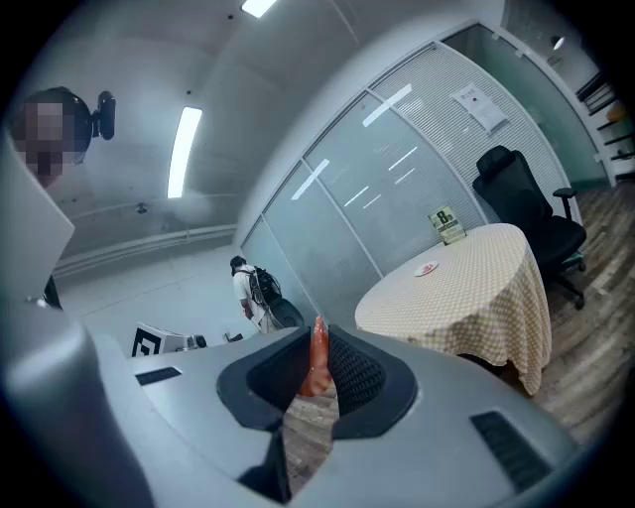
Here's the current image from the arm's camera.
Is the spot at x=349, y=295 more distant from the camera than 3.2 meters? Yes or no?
no
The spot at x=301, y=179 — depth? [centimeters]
177.2
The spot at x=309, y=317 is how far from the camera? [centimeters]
222.1
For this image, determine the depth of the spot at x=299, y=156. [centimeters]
167.0
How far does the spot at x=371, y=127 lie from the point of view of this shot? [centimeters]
117.9
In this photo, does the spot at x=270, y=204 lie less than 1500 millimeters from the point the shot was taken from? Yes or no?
no
